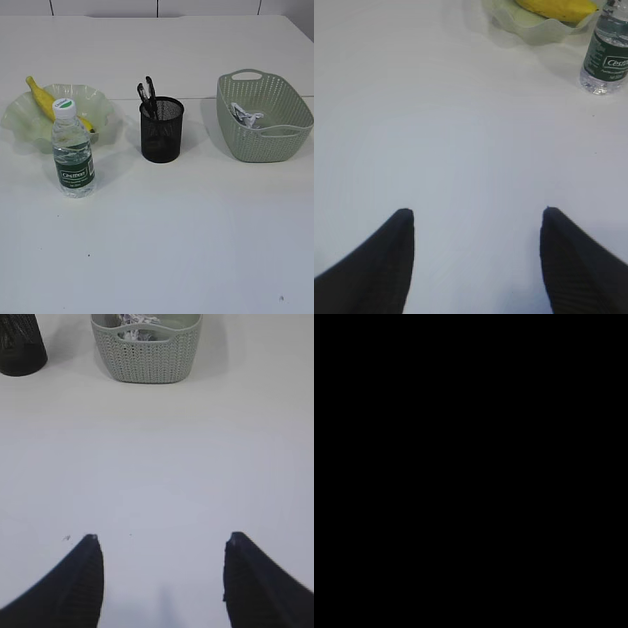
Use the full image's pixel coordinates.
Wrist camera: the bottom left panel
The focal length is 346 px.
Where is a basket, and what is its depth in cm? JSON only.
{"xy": [147, 346], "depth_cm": 45.5}
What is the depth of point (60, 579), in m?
0.09
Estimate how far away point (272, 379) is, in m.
0.52
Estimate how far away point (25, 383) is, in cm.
52.1
